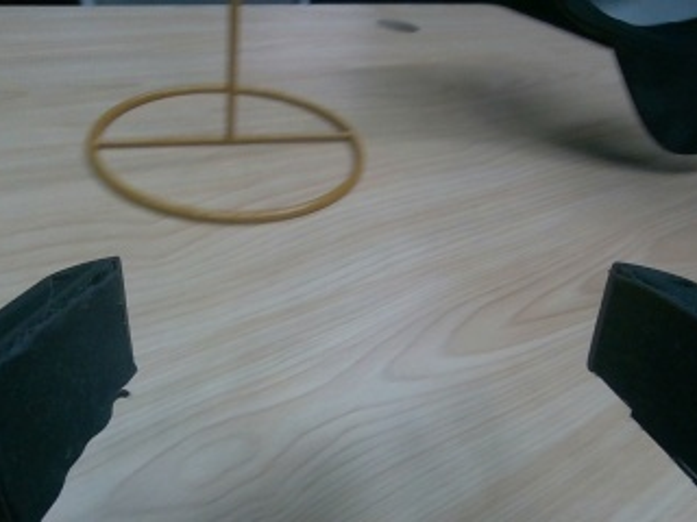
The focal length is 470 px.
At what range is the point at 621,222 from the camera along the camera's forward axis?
0.930 ft

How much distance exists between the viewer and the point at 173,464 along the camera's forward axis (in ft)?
0.433

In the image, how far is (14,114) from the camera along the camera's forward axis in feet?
0.863

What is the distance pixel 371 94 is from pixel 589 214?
182mm

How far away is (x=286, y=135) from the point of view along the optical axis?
0.289 metres

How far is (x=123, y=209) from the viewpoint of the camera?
0.703ft

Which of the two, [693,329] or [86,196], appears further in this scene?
[86,196]

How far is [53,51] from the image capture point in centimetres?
34.4

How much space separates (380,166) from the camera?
0.286 metres

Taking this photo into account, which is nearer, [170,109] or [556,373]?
[556,373]

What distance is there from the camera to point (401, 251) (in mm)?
227

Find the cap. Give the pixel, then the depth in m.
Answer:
[693, 98], 0.305 m

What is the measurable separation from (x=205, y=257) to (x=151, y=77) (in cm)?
20.6

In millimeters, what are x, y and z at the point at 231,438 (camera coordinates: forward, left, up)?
(141, 36, -54)

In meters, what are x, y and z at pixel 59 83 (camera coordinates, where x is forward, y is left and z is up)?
(0.304, 0.195, 0.120)

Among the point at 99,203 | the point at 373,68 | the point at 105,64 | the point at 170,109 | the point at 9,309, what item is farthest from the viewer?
the point at 373,68

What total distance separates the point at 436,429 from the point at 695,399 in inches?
3.67

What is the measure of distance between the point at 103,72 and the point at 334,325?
275 mm
